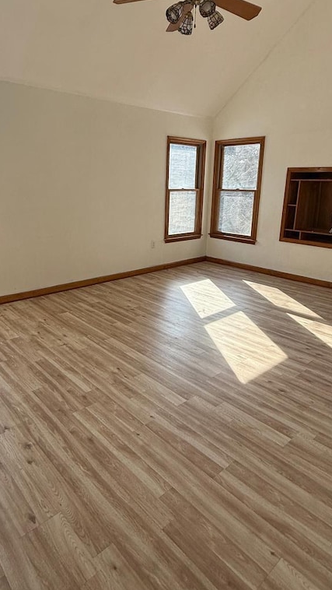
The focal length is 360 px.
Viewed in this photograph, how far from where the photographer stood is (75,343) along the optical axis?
10.9ft

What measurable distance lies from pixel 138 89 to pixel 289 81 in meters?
2.21

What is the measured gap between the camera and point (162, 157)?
18.2 feet

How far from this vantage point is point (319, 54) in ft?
15.8

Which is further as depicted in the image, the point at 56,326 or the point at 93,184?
the point at 93,184

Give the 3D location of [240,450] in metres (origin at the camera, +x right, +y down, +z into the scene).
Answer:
(0.40, 0.85, 2.14)

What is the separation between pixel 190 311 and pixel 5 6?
349 cm

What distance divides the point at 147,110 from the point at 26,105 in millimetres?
1908

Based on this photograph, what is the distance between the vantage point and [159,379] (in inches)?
110

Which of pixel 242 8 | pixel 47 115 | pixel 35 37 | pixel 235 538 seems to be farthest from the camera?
pixel 47 115

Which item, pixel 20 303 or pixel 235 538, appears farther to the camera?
pixel 20 303

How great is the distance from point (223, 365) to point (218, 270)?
334 cm

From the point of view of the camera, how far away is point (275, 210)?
5.68 metres

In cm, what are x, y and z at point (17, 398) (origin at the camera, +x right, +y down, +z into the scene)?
(-103, 70, 247)

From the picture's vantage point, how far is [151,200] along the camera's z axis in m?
5.59

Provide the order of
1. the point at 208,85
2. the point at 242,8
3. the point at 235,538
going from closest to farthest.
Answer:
1. the point at 235,538
2. the point at 242,8
3. the point at 208,85

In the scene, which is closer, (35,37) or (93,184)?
(35,37)

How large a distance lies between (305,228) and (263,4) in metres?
3.03

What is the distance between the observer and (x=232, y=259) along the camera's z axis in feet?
21.2

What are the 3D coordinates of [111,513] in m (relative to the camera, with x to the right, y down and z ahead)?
(-0.25, 0.97, 1.70)

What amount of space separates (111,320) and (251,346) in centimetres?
145

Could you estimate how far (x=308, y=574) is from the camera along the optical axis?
1533 mm

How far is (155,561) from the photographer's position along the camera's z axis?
1.52m
